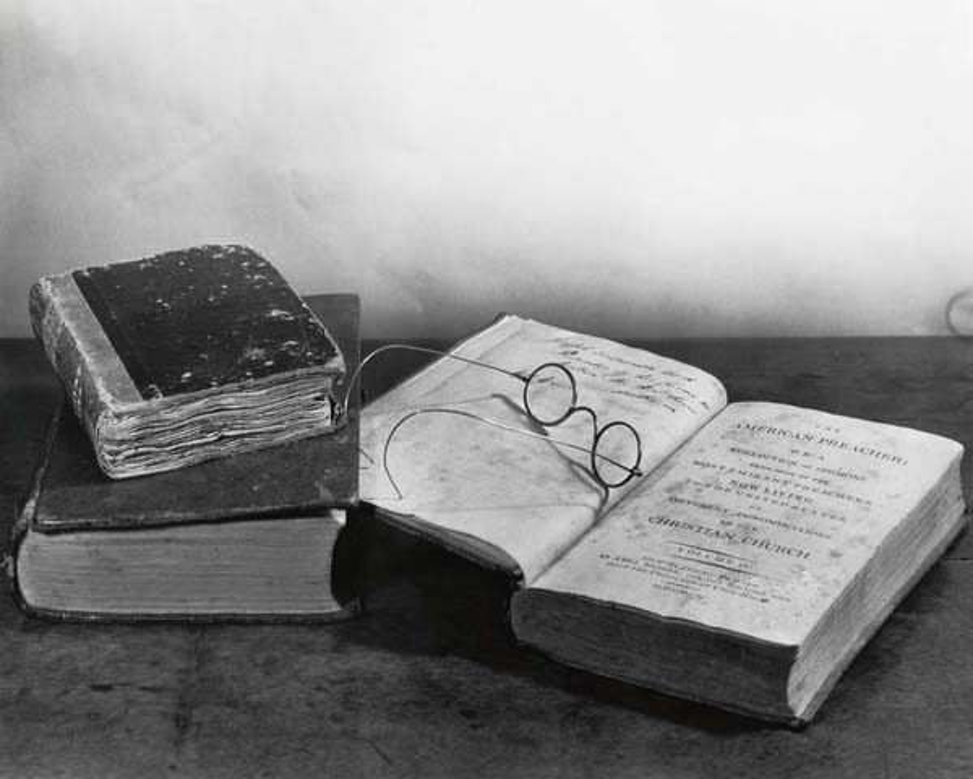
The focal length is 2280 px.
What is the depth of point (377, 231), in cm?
137.2
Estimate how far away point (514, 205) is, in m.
1.367
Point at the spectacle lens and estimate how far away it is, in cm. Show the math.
Position in the image: (617, 453)
Opposite edges: (610, 486), (623, 422)
Size in the image = √((623 - 610)² + (486 - 422)²) = 65 px
True size ≈ 3.1 cm
Distance from the camera = focal length · true size / size in the image = 2280 · 3.1 / 65 = 108.7 cm
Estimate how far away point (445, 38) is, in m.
1.319
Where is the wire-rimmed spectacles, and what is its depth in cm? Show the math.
Position in the image: (544, 413)
Opposite edges: (362, 364), (641, 445)
Size in the image = √((641 - 362)² + (445 - 364)²) = 291 px
True size ≈ 14.5 cm
Distance from the camera = focal length · true size / size in the image = 2280 · 14.5 / 291 = 113.6 cm
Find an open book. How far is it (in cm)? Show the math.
Position in the image: (681, 531)
Opposite edges: (365, 434), (915, 580)
Size in the image = √((915 - 365)² + (580 - 434)²) = 569 px
True size ≈ 26.1 cm
Distance from the camera = focal length · true size / size in the image = 2280 · 26.1 / 569 = 104.6 cm
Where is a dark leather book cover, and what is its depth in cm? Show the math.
Position in the image: (206, 481)
Opposite edges: (25, 513), (355, 429)
Size in the image = √((355 - 25)² + (513 - 429)²) = 341 px
True size ≈ 15.5 cm
Distance from the camera = focal length · true size / size in the image = 2280 · 15.5 / 341 = 103.6 cm
